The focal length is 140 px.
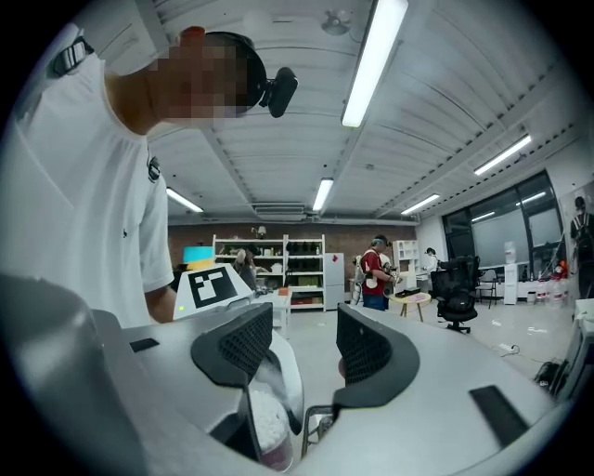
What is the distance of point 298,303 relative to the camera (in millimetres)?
3748

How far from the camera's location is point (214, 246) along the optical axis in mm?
3736

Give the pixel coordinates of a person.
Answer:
(377, 278)

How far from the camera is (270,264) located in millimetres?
3966

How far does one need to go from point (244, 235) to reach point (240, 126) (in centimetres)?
336.6

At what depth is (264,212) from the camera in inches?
150.23

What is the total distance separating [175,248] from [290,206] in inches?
176.66

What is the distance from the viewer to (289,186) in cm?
305.8

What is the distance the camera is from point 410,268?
418.2 cm

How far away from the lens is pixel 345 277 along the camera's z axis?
4223 mm

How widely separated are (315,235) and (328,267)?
115.8cm

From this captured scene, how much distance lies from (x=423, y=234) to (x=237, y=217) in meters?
6.58

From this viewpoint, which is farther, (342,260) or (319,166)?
(342,260)

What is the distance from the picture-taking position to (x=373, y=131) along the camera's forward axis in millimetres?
1556

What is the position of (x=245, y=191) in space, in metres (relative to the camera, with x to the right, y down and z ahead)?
(-1.323, -1.038, 3.006)

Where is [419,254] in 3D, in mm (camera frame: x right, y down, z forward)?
(4284, 628, 4328)

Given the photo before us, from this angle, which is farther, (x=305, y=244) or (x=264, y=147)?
(x=305, y=244)

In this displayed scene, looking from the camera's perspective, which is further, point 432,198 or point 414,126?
point 432,198
